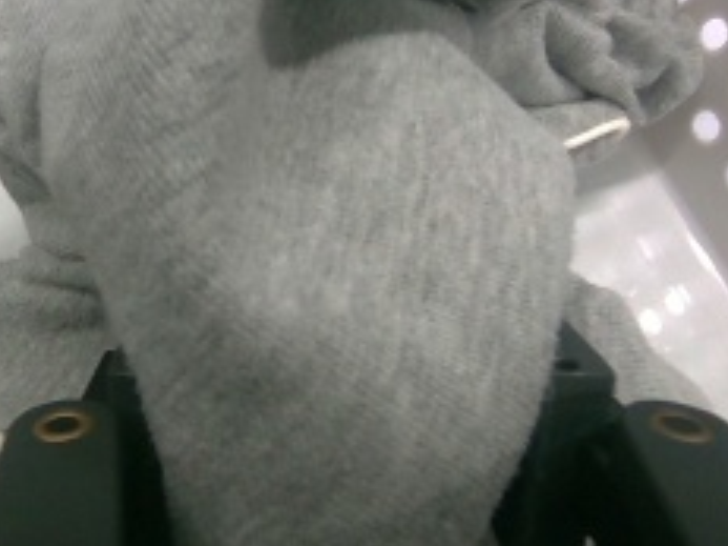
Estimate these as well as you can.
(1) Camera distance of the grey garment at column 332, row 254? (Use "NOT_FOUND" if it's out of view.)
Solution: About 7 cm.
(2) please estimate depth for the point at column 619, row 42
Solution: About 16 cm.
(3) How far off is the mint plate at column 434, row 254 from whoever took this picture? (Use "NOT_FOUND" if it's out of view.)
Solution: NOT_FOUND
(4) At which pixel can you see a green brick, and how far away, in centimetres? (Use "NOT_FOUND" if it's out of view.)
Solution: NOT_FOUND
